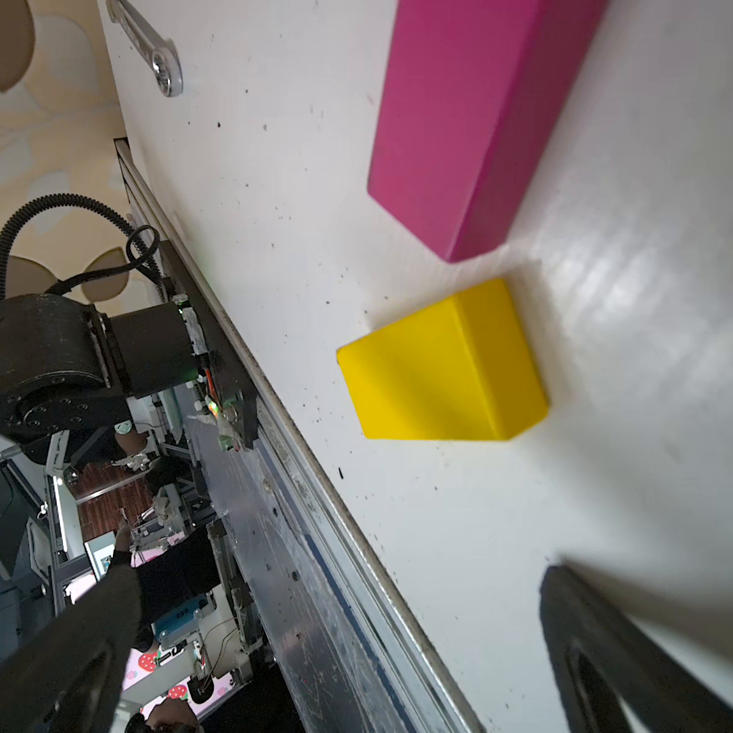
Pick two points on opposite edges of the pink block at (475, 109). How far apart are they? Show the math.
Actual span ≈ 3.1 cm
Endpoints: (386, 72), (547, 139)
Apparent span = sqrt((547 - 386)^2 + (139 - 72)^2) = 174 px
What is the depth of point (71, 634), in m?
0.075
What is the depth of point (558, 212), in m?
0.065
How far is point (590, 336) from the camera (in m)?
0.067
